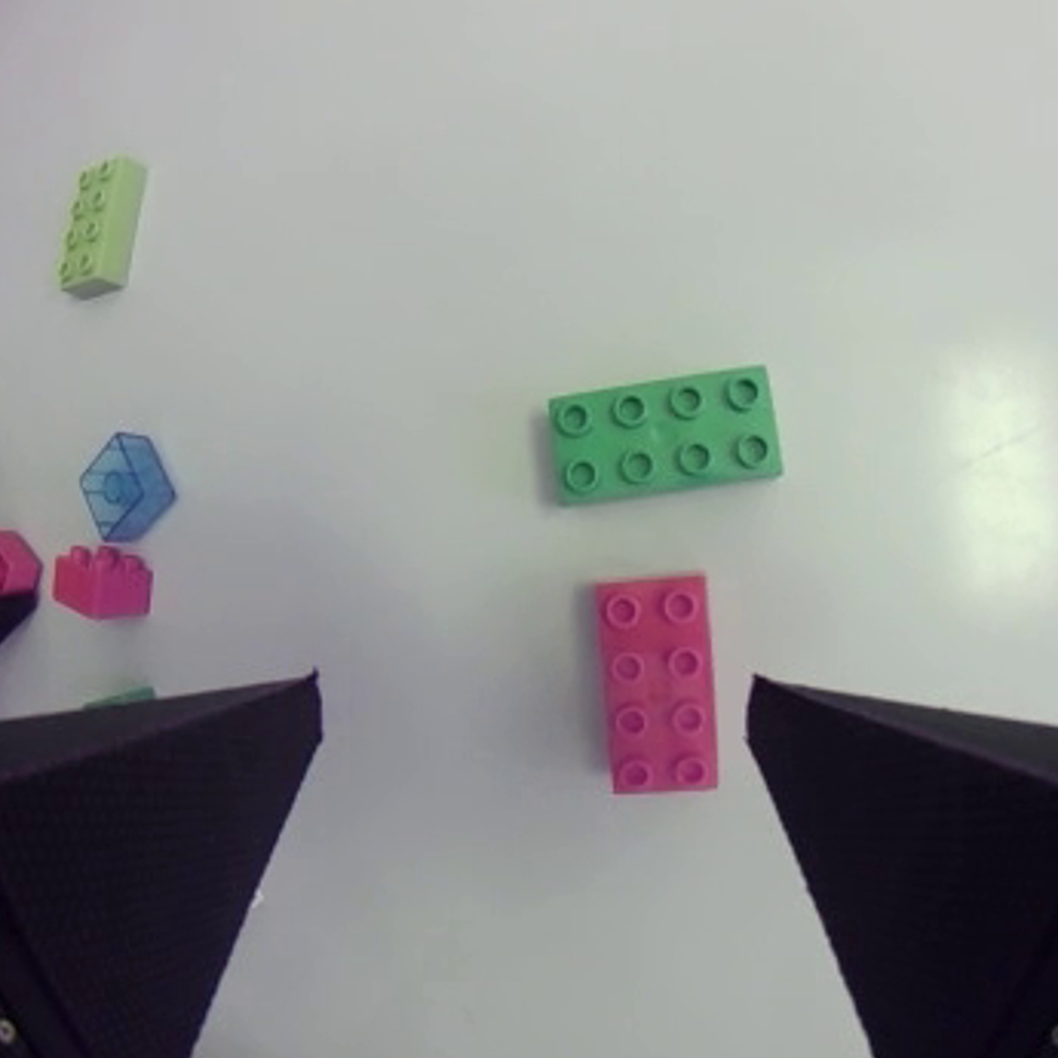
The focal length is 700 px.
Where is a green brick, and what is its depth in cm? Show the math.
Pixel: (660, 437)
Opposite edges: (553, 451), (775, 420)
Size in pixels = sqrt((775 - 553)^2 + (451 - 420)^2) = 224 px
True size: about 6.3 cm
Depth = focal length * true size / size in pixels = 700 * 6.3 / 224 = 19.7 cm
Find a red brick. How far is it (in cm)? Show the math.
Pixel: (657, 682)
Opposite edges: (601, 689), (712, 681)
Size in pixels = sqrt((712 - 601)^2 + (689 - 681)^2) = 111 px
True size: about 3.1 cm
Depth = focal length * true size / size in pixels = 700 * 3.1 / 111 = 19.5 cm
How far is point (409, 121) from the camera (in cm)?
23.2
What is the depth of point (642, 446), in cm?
19.2
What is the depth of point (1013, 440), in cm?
18.3
